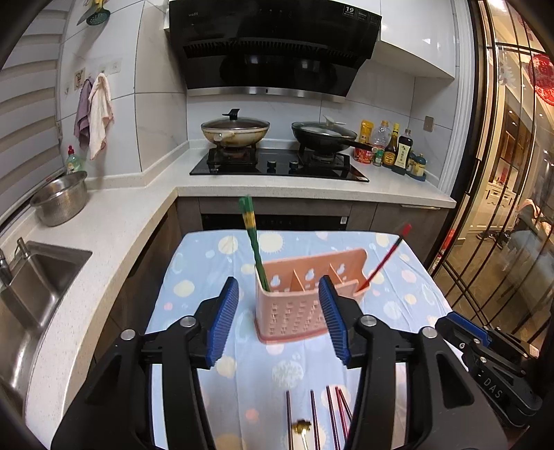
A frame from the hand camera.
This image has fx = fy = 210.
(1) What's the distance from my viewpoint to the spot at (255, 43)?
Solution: 68.3 cm
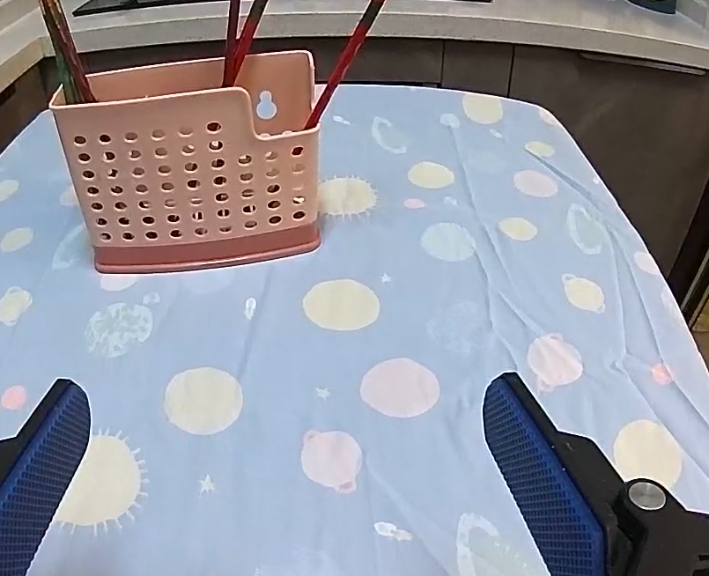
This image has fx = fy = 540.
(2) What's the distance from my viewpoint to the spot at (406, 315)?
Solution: 38.8 cm
